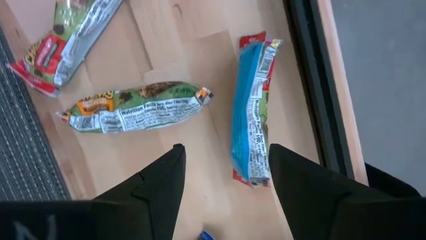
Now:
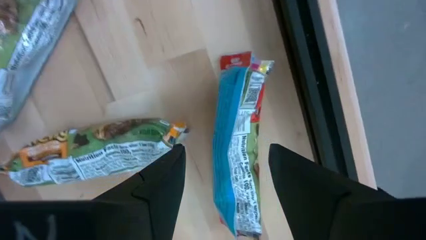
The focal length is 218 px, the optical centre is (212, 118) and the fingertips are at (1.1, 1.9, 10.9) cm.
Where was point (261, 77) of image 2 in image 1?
[273, 50]
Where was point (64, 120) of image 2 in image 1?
[109, 83]
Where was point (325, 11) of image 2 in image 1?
[322, 6]
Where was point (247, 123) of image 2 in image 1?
[260, 90]
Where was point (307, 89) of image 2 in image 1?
[308, 66]
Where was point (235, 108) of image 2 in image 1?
[253, 74]
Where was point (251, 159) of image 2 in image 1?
[262, 120]
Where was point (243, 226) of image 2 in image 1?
[255, 172]
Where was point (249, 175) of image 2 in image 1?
[261, 131]
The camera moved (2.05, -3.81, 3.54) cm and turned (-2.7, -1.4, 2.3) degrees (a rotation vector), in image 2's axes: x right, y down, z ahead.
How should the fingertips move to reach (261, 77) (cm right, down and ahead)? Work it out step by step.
Match in image 1: (273, 50)
Lens distortion: small
Without the rotation = (273, 50) rotated by (2.7, 1.4, -2.3) degrees = (277, 35)
Parallax in y = 35 - 77 = -42 px
Pixels from centre = 35 - 118 = -83 px
Depth = (focal length × move down - pixels from centre × move ahead) / parallax = (218 × (-3.81) - (-83) × 3.54) / (-42) = (-830.58 - (-293.82)) / (-42) = -536.76 / (-42) = 12.8 cm
Right of the camera = (x - centre x) × depth / focal length = (261 - 212) × 12.8 / 218 = 2.9 cm
Down from the camera = (y - centre y) × depth / focal length = (77 - 118) × 12.8 / 218 = -2.4 cm
From the fingertips = (right, down, depth) - fingertips = (2.9, -2.4, 12.8) - (1.1, 1.9, 10.9) = (1.8, -4.3, 1.9) cm
Would closing now pinch that exact spot? no
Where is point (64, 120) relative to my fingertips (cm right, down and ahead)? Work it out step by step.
Match in image 1: (109, 83)
Lens distortion: small
Without the rotation = (109, 83) rotated by (2.7, 1.4, -2.3) degrees = (113, 77)
Parallax in x = 113 - 64 = 49 px
Pixels from centre = 113 - 212 = -99 px
Depth = (focal length × move right - pixels from centre × move ahead) / parallax = (218 × 2.05 - (-99) × 3.54) / 49 = (446.9 - (-350.46)) / 49 = 797.36 / 49 = 16.3 cm
Right of the camera = (x - centre x) × depth / focal length = (64 - 212) × 16.3 / 218 = -11.1 cm
Down from the camera = (y - centre y) × depth / focal length = (120 - 118) × 16.3 / 218 = 0.1 cm
From the fingertips = (right, down, depth) - fingertips = (-11.1, 0.1, 16.3) - (1.1, 1.9, 10.9) = (-12.2, -1.8, 5.4) cm
Would closing now pinch that exact spot? no
